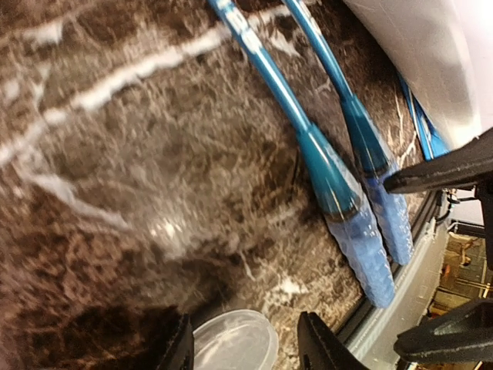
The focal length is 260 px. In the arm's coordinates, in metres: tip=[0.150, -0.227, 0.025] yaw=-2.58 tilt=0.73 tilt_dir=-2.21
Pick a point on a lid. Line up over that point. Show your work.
Lid: at (239, 341)
Where the gripper would land: (220, 307)
Offset right in the image ≈ 0.009 m
Offset up in the image ≈ -0.025 m
Image right, in the arm's axes = (cos(yaw), sin(yaw)) = (cos(-2.58), sin(-2.58)) = (-0.846, -0.533)
Image up, in the arm's axes = (-sin(yaw), cos(yaw)) = (0.533, -0.846)
Move = offset right × image right + offset up × image up = 0.009 × (-0.846, -0.533) + (-0.025) × (0.533, -0.846) = (-0.021, 0.016) m
Target = tip + move = (0.150, -0.227) + (-0.021, 0.016) = (0.129, -0.211) m
Distance to move = √((-0.021)² + 0.016²) = 0.026 m
Lined up before moving (within 0.02 m)? 0.026 ≥ 0.02, so no
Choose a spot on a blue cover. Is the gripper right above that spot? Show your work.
Blue cover: at (358, 238)
Where the gripper would land: (220, 307)
Offset right in the image ≈ 0.075 m
Offset up in the image ≈ 0.018 m
Image right, in the arm's axes = (cos(yaw), sin(yaw)) = (cos(-2.58), sin(-2.58)) = (-0.846, -0.533)
Image up, in the arm's axes = (-sin(yaw), cos(yaw)) = (0.533, -0.846)
Move = offset right × image right + offset up × image up = 0.075 × (-0.846, -0.533) + 0.018 × (0.533, -0.846) = (-0.054, -0.055) m
Target = tip + move = (0.150, -0.227) + (-0.054, -0.055) = (0.096, -0.282) m
Distance to move = √((-0.054)² + (-0.055)²) = 0.077 m
Lined up (within 0.02 m)? 0.077 ≥ 0.02, so no
